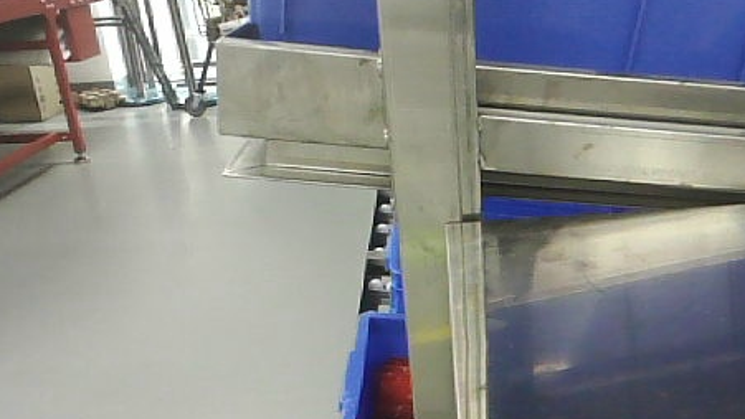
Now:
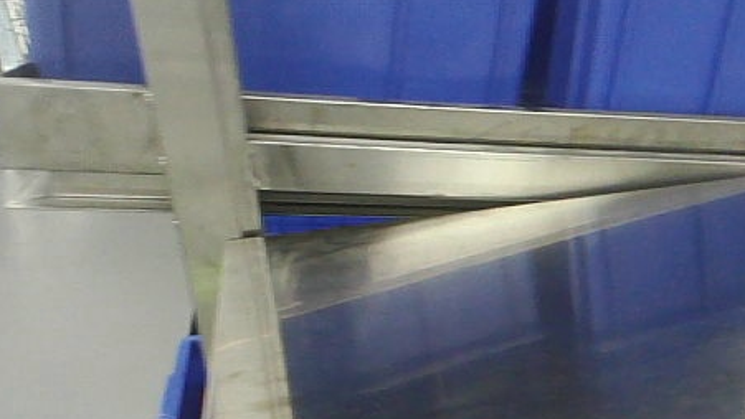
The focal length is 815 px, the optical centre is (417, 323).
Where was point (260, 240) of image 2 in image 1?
[478, 224]
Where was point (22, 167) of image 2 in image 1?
[241, 134]
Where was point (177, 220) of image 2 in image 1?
[394, 198]
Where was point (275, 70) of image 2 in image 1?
[505, 38]
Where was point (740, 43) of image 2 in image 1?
out of view
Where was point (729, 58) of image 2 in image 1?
out of view
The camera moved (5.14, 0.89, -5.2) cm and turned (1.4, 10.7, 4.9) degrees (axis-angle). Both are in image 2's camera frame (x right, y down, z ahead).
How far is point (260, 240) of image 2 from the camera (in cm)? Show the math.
Same point in image 1: (478, 224)
Lens distortion: small
Corrected for the turn = (478, 224) rotated by (-1.4, -10.7, -4.9) degrees = (318, 245)
Disparity in x = 318 - 260 = 58 px
Pixels from centre = 318 - 417 = -99 px
Depth = (focal length · move right - pixels from centre · move ahead) / disparity = (815 · 5.14 - (-99) · (-5.2)) / 58 = (4189.1 - 514.8) / 58 = 3674.3 / 58 = 63.4 cm
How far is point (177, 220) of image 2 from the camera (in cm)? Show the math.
Same point in image 1: (394, 198)
Lens distortion: small
Corrected for the turn = (394, 198) rotated by (-1.4, -10.7, -4.9) degrees = (229, 225)
Disparity in x = 229 - 177 = 52 px
Pixels from centre = 229 - 417 = -188 px
Depth = (focal length · move right - pixels from centre · move ahead) / disparity = (815 · 5.14 - (-188) · (-5.2)) / 52 = (4189.1 - 977.6) / 52 = 3211.5 / 52 = 61.8 cm
